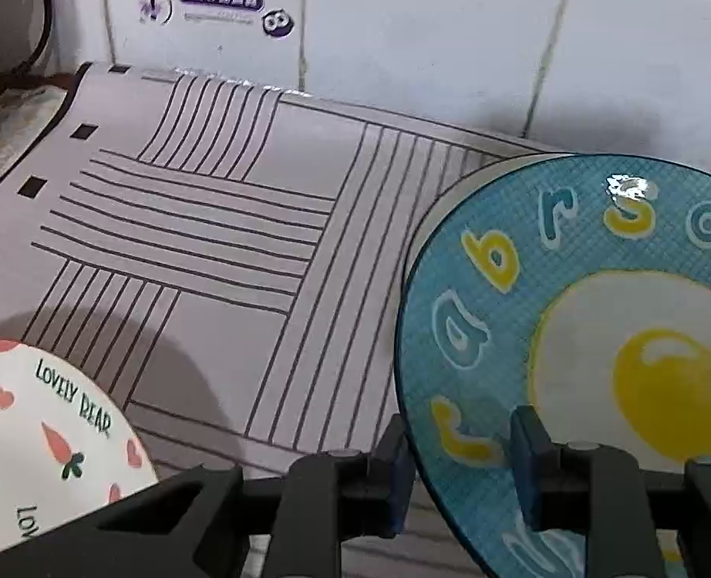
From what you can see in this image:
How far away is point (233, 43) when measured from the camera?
1.143ft

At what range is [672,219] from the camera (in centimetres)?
19.8

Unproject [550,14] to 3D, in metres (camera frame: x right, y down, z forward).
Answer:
(0.104, -0.157, 0.284)

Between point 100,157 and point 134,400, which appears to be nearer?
point 134,400

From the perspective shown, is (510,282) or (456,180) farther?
(456,180)

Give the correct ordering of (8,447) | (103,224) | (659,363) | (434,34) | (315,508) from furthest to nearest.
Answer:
(434,34), (103,224), (8,447), (659,363), (315,508)

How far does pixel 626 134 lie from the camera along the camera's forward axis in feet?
1.075

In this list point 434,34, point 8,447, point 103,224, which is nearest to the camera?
point 8,447

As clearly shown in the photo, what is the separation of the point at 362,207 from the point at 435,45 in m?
0.112

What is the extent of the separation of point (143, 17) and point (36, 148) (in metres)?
0.113

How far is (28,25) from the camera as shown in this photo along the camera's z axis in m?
0.351

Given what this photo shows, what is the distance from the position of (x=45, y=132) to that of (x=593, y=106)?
0.355 metres

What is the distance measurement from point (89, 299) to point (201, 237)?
66 mm

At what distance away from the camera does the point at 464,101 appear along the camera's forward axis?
1.126 feet

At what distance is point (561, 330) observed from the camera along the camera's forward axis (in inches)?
7.19

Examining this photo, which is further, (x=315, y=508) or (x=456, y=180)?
(x=456, y=180)

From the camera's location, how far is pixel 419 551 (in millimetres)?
193

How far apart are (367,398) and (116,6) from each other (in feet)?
1.041

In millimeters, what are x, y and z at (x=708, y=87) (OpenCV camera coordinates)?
(207, -125, 283)

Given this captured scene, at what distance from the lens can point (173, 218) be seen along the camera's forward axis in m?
0.293

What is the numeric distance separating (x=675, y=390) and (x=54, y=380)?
0.232 meters

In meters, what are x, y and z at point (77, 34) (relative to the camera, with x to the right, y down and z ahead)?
(-0.216, -0.186, 0.364)

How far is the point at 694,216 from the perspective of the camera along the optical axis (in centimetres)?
19.7
